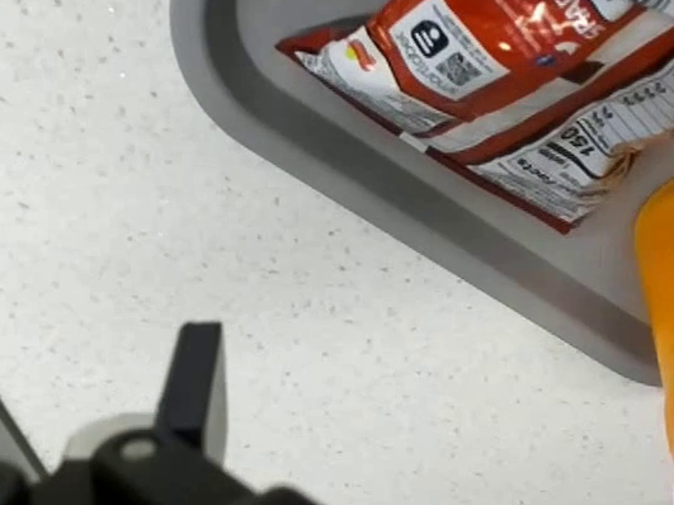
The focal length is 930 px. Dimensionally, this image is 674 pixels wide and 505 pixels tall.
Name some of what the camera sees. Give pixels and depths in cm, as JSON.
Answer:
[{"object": "red snack bag", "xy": [597, 33], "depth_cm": 25.3}]

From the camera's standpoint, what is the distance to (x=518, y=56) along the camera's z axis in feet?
0.87

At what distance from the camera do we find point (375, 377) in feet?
1.42

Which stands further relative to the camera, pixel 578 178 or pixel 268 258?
pixel 268 258

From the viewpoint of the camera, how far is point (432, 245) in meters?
0.37

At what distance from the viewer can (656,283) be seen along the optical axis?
0.34m

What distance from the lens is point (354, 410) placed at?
44.8 centimetres

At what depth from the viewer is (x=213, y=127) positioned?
0.35 metres

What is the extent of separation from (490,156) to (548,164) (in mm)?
19

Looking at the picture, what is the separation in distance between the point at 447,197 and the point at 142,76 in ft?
0.41

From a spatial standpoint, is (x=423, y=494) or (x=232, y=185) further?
(x=423, y=494)

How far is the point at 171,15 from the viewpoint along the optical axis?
314mm

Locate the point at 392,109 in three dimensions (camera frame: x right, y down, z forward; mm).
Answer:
(18, -46, 299)

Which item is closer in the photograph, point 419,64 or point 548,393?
point 419,64

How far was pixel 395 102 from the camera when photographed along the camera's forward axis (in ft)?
0.97

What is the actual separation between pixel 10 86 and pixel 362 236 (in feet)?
0.48

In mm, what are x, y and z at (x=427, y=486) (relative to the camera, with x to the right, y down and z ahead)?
(46, 122, 485)

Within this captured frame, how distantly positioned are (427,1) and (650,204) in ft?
0.47
